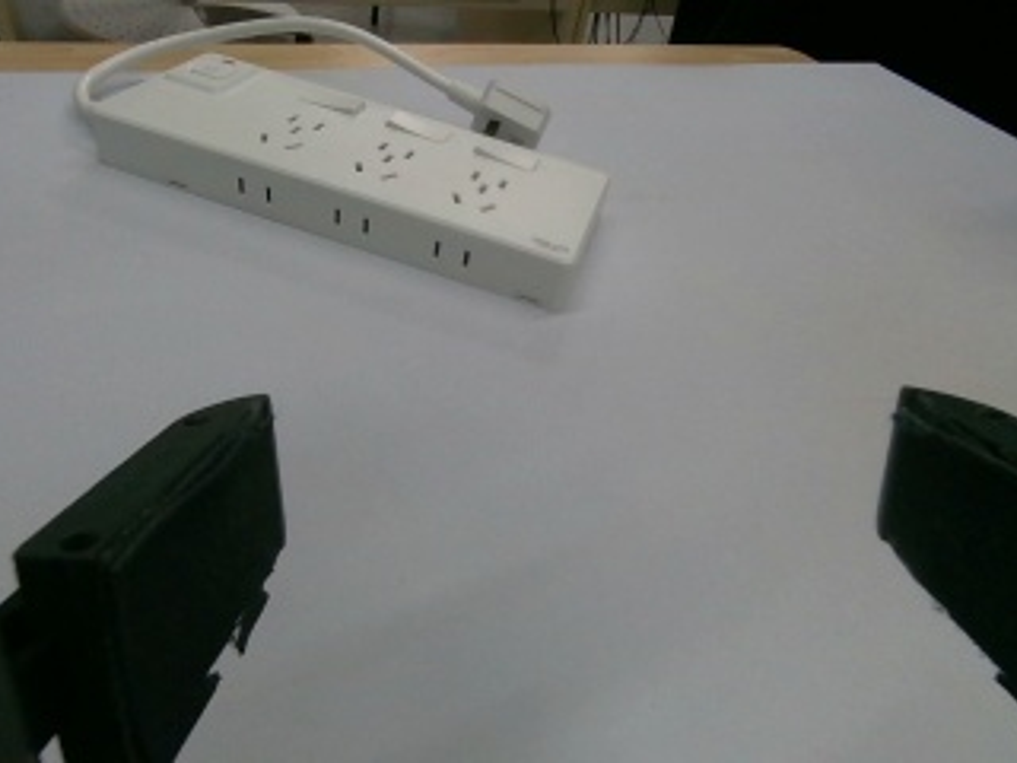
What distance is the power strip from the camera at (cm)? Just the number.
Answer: 29
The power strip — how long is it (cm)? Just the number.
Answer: 22
